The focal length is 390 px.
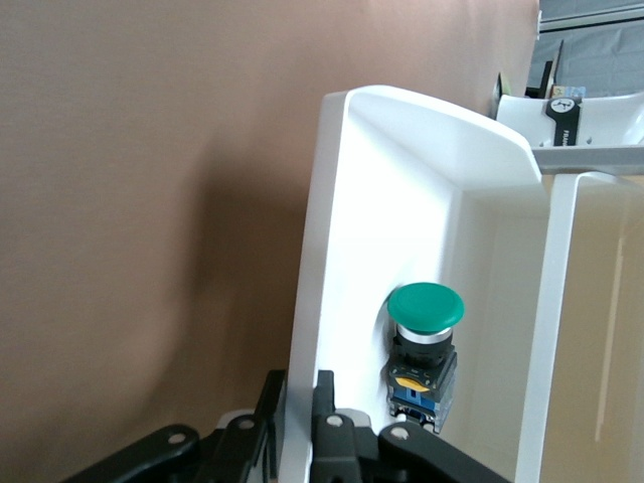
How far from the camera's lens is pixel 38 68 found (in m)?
0.13

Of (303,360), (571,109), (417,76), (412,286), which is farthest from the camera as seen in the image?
(571,109)

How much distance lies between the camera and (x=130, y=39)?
15.3 centimetres

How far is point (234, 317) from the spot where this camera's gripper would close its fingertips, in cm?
7.4

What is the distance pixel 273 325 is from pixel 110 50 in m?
0.17

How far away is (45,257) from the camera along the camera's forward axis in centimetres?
13.7

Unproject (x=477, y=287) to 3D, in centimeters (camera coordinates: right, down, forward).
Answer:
(12.4, 3.4, 31.6)

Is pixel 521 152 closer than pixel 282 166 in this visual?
Yes

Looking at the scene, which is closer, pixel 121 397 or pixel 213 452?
pixel 213 452

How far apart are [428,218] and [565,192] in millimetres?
79

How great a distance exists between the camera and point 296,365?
144mm

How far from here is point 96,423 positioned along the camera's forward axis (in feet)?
0.53

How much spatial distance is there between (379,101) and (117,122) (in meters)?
0.10

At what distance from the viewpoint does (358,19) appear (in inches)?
11.63

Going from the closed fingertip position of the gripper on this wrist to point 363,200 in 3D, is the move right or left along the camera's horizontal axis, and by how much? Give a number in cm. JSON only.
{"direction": "right", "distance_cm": 3.0}

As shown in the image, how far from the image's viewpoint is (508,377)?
30.9 centimetres

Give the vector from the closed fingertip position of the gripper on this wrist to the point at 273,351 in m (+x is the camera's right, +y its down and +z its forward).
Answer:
(-0.024, 0.007, 0.092)

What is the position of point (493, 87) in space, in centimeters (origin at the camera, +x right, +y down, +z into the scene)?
(31.9, -30.1, 73.3)

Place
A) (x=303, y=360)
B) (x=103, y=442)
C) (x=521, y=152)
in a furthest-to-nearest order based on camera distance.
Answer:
1. (x=521, y=152)
2. (x=103, y=442)
3. (x=303, y=360)

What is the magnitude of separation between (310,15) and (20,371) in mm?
241

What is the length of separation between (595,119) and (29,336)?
803 mm

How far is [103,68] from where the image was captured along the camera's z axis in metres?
0.15

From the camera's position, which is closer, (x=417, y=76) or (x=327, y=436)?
(x=327, y=436)

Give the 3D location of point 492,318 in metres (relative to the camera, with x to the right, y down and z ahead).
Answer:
(0.139, 0.060, 0.323)

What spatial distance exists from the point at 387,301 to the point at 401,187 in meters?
0.07

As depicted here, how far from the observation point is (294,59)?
0.783 ft

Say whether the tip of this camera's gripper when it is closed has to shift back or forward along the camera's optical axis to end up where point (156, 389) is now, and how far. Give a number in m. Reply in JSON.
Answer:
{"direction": "forward", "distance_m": 0.019}
